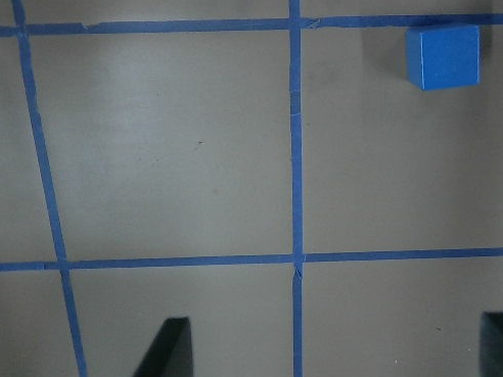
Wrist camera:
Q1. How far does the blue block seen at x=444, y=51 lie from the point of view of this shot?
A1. 39.1 cm.

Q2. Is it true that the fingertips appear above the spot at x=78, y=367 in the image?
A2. Yes.

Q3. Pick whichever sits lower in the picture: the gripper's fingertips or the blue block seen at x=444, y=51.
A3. The gripper's fingertips.

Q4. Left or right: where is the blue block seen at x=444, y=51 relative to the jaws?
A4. Right.

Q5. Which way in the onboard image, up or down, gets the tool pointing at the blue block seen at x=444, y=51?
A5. Up.

